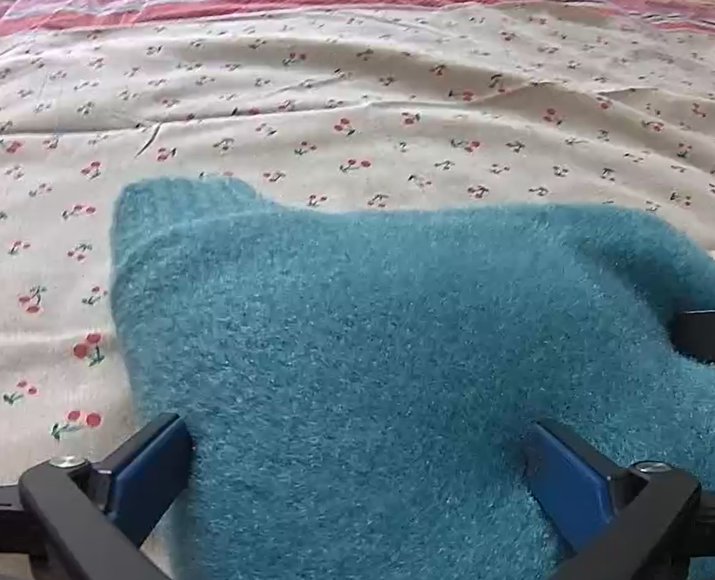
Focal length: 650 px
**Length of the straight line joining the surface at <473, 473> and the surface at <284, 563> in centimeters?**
4.6

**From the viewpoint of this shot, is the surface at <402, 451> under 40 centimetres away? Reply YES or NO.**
YES

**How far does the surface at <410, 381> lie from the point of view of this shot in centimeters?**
15.6

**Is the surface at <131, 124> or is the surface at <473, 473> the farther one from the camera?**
surface at <131, 124>

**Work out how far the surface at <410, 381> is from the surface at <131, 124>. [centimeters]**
30.8

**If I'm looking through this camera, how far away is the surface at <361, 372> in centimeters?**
15.9

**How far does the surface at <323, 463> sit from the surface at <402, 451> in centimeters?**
1.8

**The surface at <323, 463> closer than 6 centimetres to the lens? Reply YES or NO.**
NO

